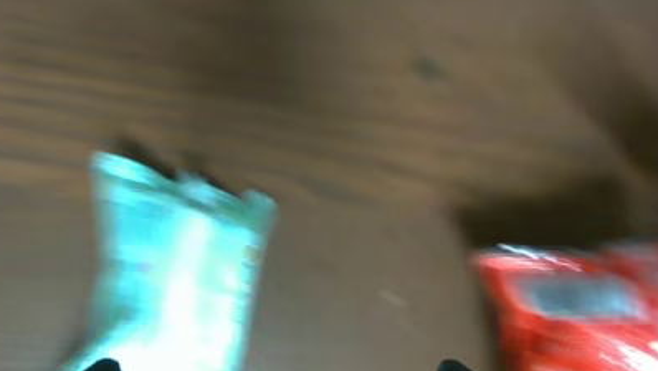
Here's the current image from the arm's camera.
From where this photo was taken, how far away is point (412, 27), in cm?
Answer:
32.0cm
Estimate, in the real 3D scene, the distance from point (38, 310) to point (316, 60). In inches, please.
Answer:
7.6in
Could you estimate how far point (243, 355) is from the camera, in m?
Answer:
0.269m
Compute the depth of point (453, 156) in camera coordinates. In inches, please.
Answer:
12.4in
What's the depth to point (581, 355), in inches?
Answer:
10.3in
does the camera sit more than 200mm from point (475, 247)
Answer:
Yep
